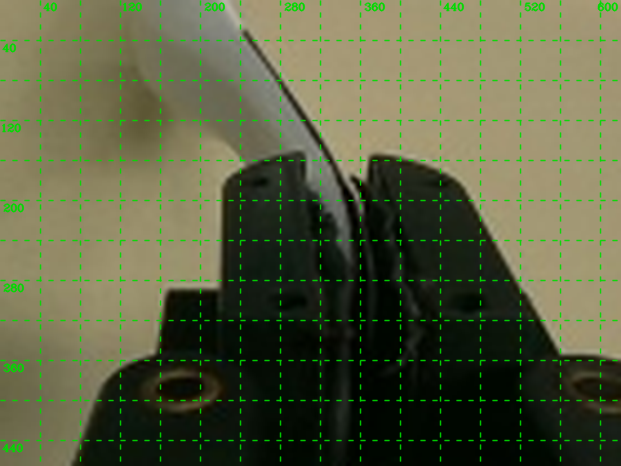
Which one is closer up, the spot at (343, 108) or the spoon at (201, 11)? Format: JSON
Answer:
{"answer": "spoon at (201, 11)"}
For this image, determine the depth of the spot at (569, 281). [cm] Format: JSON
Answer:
{"answer_cm": 22.6}
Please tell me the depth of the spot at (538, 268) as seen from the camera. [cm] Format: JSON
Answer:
{"answer_cm": 22.4}
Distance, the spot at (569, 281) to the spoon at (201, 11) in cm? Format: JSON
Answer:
{"answer_cm": 12.2}
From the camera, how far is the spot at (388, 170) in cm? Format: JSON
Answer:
{"answer_cm": 11.2}
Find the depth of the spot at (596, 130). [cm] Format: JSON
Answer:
{"answer_cm": 26.5}
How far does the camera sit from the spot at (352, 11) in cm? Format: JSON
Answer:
{"answer_cm": 24.4}
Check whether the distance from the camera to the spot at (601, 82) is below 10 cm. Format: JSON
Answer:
{"answer": false}
